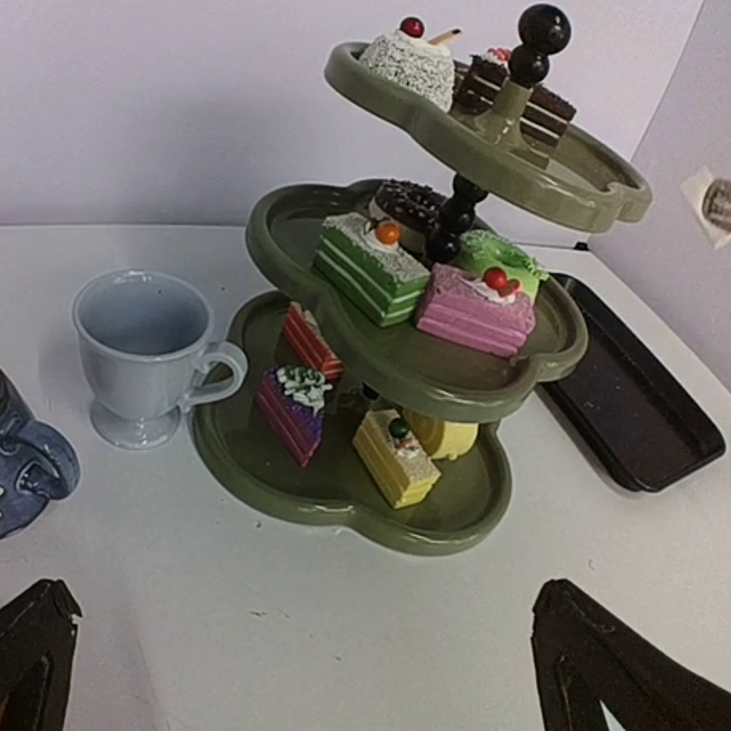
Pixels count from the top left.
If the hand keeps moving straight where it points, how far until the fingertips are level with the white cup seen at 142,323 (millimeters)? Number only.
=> 264
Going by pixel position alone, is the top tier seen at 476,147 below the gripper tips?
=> no
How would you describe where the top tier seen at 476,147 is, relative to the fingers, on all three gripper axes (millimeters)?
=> right: 69, up: 70, forward: 159
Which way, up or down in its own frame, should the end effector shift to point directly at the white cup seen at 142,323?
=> down
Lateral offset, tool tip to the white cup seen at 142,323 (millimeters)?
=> left: 110
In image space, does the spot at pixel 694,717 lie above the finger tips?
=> no
